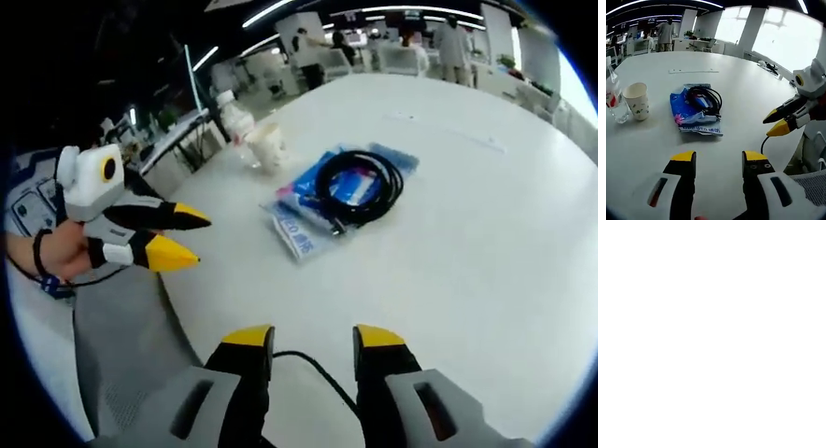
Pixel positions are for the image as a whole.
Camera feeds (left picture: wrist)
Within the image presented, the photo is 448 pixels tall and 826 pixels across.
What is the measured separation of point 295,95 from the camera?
126.47 inches

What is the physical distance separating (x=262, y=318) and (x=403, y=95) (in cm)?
68.8

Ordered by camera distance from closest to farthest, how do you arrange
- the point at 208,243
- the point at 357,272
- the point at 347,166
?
the point at 357,272, the point at 347,166, the point at 208,243

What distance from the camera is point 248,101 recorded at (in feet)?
11.537

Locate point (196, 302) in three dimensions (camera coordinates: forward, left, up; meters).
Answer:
(0.236, 0.158, -0.100)

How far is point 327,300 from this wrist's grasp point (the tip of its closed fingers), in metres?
0.065

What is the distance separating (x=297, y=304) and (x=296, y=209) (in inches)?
4.59

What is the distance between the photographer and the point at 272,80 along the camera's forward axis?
3.184 metres

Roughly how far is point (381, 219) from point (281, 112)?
0.610 m

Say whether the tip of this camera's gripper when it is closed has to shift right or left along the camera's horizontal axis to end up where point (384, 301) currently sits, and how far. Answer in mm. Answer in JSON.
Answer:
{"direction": "right", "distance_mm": 62}

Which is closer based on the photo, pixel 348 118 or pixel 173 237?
pixel 173 237

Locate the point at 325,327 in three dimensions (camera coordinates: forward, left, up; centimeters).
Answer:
(17.5, -1.7, -9.1)

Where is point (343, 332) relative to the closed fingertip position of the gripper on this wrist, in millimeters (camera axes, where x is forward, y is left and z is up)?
(40, -22, -38)

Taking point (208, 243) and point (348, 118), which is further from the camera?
point (348, 118)

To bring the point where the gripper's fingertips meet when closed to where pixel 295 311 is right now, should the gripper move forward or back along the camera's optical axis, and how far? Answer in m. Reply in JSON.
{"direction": "forward", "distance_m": 0.066}

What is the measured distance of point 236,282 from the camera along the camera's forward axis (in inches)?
9.38

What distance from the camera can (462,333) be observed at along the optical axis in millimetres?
125

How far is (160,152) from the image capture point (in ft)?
1.312

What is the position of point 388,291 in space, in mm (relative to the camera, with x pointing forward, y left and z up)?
(177, -78, -57)

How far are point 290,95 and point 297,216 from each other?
4.106 metres

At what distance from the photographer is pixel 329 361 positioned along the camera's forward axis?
0.154 metres

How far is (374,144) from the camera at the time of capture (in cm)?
28.7

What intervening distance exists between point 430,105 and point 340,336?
594 mm

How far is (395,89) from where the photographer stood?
0.515 meters

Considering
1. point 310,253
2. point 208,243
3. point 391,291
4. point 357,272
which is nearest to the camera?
point 391,291

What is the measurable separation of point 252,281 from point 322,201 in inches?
5.06

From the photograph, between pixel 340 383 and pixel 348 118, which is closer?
pixel 340 383
